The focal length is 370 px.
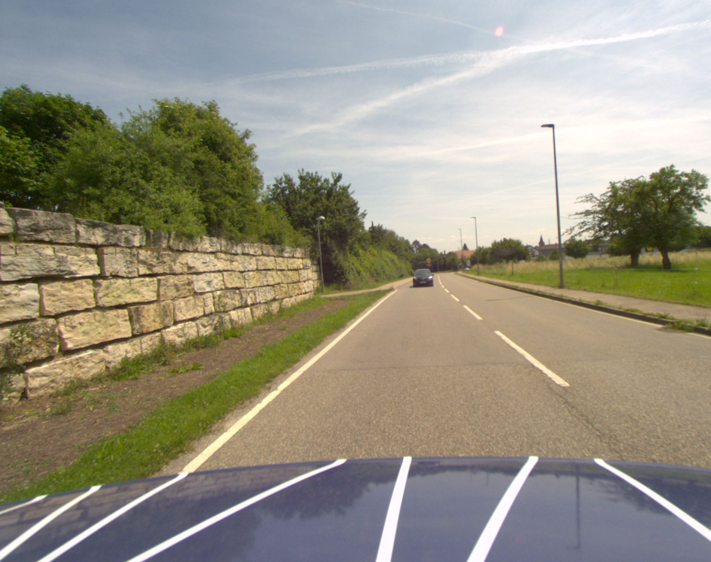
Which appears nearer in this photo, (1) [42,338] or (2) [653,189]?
(1) [42,338]

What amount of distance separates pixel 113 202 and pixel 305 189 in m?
20.7

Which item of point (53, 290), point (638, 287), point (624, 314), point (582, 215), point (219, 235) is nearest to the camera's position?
point (53, 290)

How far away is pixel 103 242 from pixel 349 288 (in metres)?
20.5

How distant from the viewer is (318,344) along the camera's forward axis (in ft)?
28.1

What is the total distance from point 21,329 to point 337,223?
21.5 metres

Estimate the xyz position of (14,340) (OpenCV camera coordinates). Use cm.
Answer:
(-414, 72, 530)

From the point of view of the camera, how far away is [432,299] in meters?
19.5

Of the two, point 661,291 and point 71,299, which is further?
point 661,291

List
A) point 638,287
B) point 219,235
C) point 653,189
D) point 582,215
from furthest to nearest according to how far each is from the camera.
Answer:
point 582,215, point 653,189, point 638,287, point 219,235

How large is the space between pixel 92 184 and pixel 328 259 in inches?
740

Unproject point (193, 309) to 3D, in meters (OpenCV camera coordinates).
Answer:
(-3.59, 0.64, 9.17)

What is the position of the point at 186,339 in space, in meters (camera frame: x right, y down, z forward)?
(-3.56, 1.25, 8.74)

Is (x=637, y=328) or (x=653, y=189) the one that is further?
(x=653, y=189)

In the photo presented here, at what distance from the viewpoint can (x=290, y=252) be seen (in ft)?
52.0

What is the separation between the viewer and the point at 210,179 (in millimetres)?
11128

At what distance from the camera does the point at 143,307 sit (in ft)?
25.0

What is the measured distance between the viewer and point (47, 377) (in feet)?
18.8

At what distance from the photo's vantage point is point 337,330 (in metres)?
10.1

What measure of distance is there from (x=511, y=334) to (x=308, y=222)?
19.9 metres

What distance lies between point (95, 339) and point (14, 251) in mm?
1681

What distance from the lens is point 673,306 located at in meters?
9.42

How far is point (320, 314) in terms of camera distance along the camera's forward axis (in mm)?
14552
